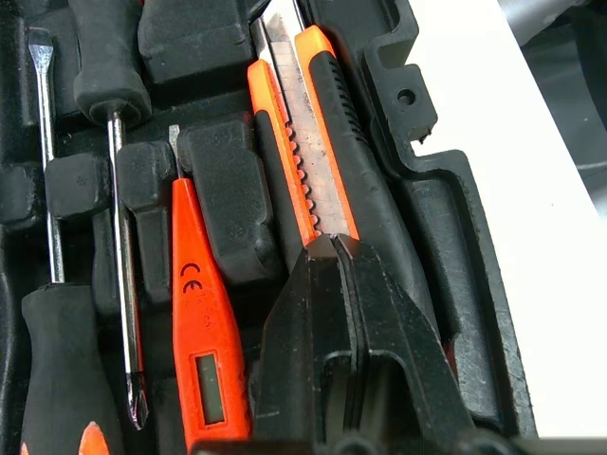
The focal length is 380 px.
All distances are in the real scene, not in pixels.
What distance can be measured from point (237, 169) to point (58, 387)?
7.7cm

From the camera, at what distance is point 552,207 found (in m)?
0.121

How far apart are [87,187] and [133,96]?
33 millimetres

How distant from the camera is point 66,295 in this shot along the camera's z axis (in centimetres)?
10.6

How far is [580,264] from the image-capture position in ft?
0.383

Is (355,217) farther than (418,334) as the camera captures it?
Yes

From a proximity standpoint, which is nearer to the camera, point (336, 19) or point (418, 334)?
point (418, 334)

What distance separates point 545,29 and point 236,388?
0.381m

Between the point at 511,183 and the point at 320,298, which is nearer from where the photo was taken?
the point at 320,298

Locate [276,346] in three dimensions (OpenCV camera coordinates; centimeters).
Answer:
(-0.5, 2.0, 6.3)

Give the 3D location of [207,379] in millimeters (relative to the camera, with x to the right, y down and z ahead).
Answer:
(-26, 40, 98)

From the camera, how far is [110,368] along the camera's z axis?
107 millimetres

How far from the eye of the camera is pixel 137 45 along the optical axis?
12.5 cm

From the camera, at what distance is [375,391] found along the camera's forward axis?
0.063m

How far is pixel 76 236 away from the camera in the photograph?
0.381 feet

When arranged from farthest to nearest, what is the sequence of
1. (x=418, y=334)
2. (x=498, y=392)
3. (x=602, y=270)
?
1. (x=602, y=270)
2. (x=498, y=392)
3. (x=418, y=334)

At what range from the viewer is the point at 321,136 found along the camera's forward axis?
0.108m

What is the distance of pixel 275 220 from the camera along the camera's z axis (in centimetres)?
11.0

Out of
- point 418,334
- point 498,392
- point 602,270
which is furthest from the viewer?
point 602,270

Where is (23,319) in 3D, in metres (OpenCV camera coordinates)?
(-0.081, 0.027, 0.107)

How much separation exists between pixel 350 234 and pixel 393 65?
0.176 ft

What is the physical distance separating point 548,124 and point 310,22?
0.088 m

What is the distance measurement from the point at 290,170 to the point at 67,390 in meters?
0.086
